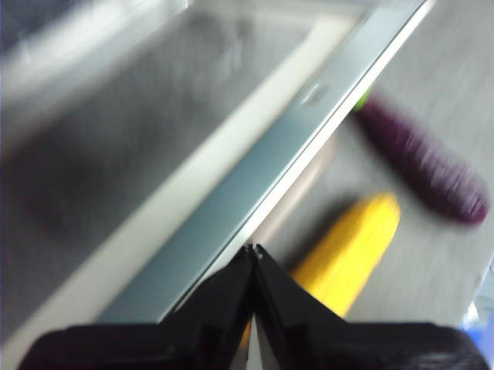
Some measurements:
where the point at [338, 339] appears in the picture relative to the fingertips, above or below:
below
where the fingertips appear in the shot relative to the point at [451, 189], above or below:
below
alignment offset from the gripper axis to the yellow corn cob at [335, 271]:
6 cm to the right / 7 cm down
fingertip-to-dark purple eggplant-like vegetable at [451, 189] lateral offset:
16 cm to the right
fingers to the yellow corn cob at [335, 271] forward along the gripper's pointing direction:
10 cm
